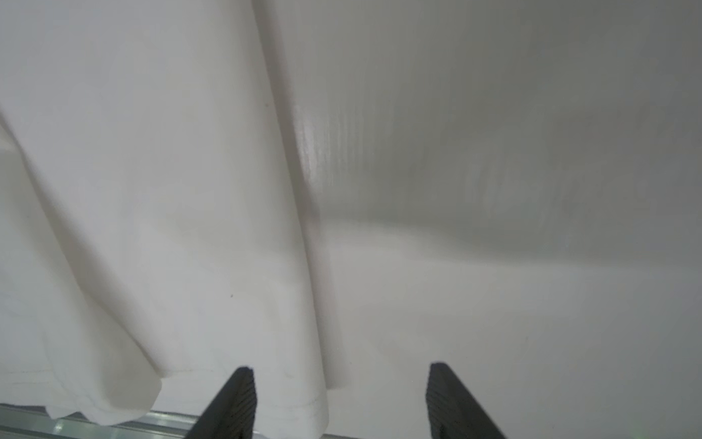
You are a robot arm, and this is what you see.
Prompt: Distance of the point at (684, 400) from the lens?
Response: 15.6 cm

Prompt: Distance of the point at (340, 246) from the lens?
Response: 13.3 cm

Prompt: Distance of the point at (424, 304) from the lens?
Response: 14.4 cm

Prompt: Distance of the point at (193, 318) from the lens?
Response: 15.9 cm

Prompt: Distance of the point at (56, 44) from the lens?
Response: 10.0 cm

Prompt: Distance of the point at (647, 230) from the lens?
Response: 11.7 cm

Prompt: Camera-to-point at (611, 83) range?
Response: 9.5 cm

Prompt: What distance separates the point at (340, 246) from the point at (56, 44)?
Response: 11.3 cm

